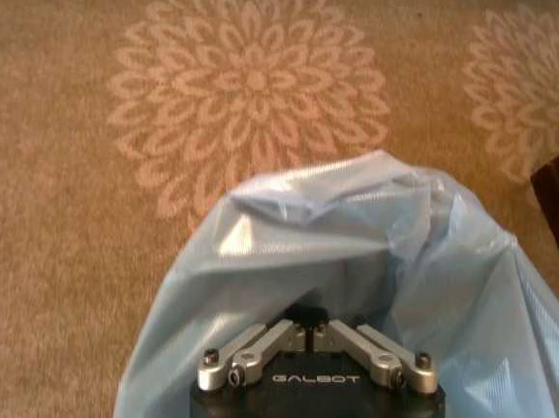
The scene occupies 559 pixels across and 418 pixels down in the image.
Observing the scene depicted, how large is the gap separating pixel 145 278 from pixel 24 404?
5.86 inches

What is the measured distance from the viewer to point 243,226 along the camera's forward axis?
144mm

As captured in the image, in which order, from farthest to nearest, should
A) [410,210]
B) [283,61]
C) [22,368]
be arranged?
[283,61] > [22,368] > [410,210]

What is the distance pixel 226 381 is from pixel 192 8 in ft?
1.829

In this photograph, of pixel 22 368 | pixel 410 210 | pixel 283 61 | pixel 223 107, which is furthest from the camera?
pixel 283 61

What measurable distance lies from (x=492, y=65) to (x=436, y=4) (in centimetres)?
14.7

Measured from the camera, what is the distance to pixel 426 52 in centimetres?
59.0

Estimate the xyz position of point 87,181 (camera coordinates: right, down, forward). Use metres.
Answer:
(-0.257, -0.028, 0.430)

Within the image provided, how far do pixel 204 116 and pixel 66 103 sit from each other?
197mm

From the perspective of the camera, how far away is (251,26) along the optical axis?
56.1cm

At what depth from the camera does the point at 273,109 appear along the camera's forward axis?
505 mm

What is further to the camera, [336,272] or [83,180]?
[83,180]

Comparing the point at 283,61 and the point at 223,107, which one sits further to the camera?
the point at 283,61

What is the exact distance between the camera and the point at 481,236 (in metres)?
0.150

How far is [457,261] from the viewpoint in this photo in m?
0.151

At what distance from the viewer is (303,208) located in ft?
0.476

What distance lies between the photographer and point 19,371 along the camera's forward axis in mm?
350

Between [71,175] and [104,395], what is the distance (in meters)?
0.222

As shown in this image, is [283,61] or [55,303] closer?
[55,303]

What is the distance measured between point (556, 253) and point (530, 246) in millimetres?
43

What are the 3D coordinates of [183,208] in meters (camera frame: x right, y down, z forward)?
(-0.130, -0.001, 0.432)

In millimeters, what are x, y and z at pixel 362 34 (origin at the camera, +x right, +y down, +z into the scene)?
(156, -246, 586)

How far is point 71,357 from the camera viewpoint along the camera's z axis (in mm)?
359
